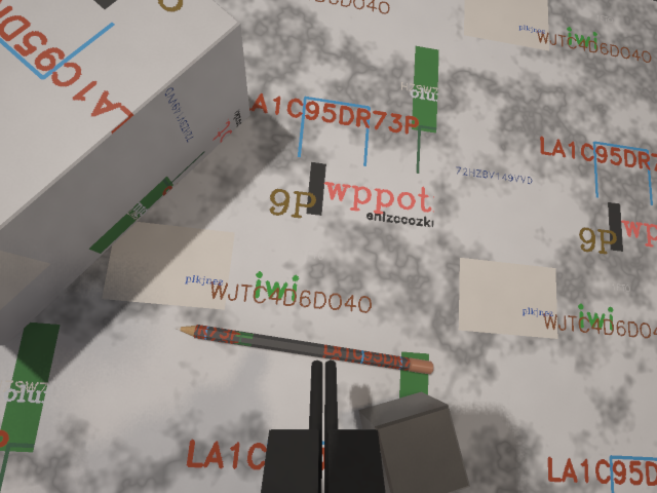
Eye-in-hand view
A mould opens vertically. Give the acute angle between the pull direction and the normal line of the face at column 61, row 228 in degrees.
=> 90
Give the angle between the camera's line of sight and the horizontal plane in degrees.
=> 77
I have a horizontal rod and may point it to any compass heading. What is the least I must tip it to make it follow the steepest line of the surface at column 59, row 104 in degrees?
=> 0
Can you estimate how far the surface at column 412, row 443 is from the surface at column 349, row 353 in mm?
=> 53
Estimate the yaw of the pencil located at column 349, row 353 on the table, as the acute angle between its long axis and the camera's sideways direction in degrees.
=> 9
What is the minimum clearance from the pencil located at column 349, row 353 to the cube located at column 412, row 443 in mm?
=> 10
